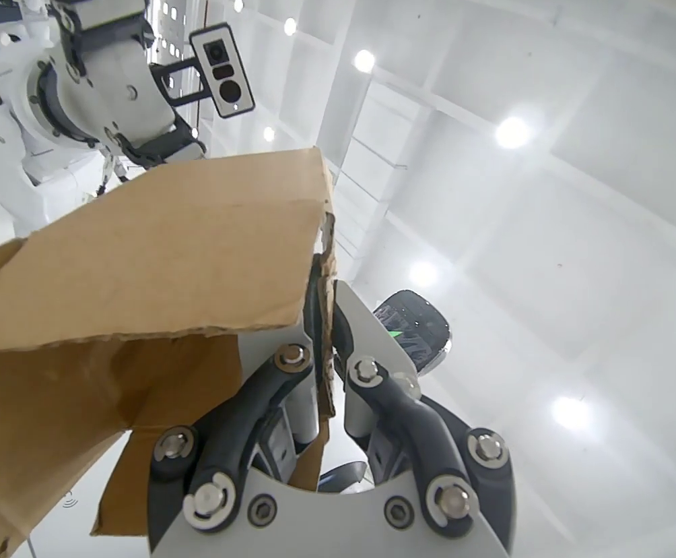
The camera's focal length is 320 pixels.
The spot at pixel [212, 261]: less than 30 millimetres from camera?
no

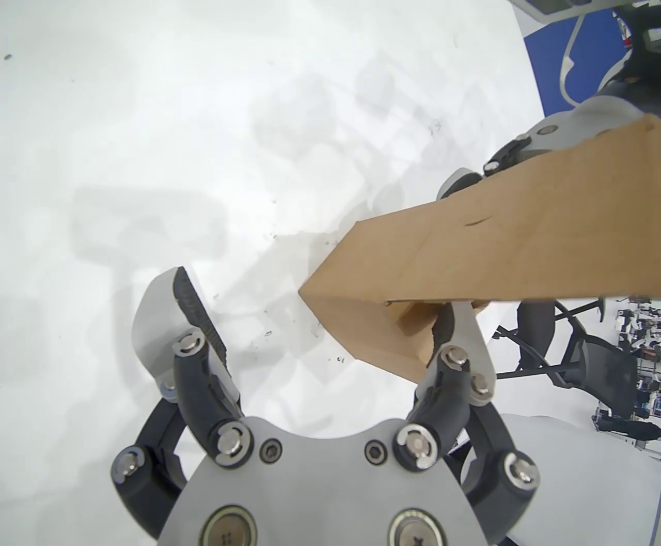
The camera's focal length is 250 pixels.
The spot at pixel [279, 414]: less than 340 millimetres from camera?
yes

